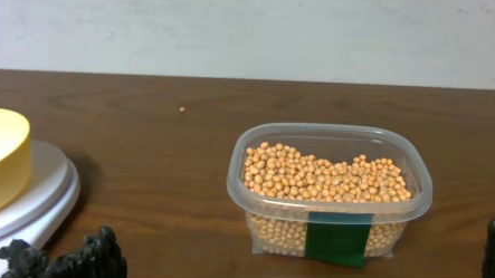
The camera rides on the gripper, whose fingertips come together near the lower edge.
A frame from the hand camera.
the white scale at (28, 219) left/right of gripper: left
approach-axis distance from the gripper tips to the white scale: 15 centimetres
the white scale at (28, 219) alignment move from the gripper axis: 21 centimetres to the left / 10 centimetres down
